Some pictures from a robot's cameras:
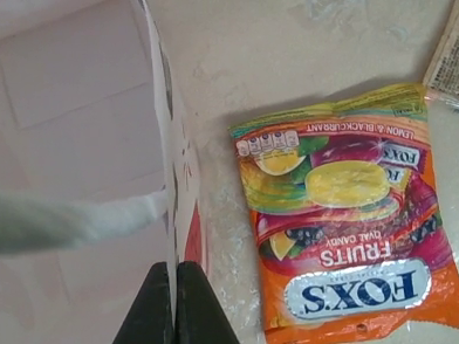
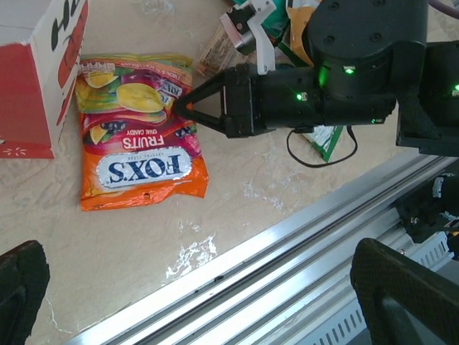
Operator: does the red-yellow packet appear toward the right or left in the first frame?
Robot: right
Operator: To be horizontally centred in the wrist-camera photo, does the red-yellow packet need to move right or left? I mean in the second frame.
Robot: right
